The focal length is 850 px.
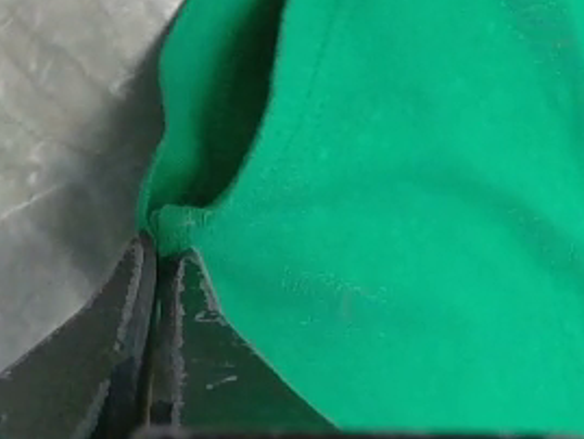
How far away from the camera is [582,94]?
0.903 feet

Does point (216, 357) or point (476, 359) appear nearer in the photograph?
point (216, 357)

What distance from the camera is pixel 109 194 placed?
0.18 m

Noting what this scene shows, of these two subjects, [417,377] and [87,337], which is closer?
[87,337]

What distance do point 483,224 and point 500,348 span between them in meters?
0.05

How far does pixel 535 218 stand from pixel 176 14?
15.1 centimetres

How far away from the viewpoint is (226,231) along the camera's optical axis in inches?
8.04

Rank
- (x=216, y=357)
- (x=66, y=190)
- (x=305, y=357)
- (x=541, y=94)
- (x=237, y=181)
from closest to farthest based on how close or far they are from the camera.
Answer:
(x=216, y=357), (x=66, y=190), (x=237, y=181), (x=305, y=357), (x=541, y=94)

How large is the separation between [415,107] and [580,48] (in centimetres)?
6.9

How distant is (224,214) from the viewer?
0.658 ft

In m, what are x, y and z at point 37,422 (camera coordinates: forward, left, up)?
(0.074, 0.022, -0.018)

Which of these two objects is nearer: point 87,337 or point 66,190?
point 87,337

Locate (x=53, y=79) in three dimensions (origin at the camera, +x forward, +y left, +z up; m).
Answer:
(0.162, 0.047, 0.028)

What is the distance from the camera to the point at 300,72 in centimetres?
20.1

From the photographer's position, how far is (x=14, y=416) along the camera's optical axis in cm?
7.5

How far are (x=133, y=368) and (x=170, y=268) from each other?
3.8 cm

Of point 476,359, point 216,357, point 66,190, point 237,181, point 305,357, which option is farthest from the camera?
point 476,359

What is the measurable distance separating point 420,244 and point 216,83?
0.300 feet

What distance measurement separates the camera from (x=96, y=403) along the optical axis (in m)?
0.08

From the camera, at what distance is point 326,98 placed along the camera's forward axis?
8.27 inches

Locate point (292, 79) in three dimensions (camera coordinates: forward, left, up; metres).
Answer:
(0.200, 0.000, 0.033)

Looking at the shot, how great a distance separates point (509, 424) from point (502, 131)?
115mm

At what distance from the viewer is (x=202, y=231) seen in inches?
7.65
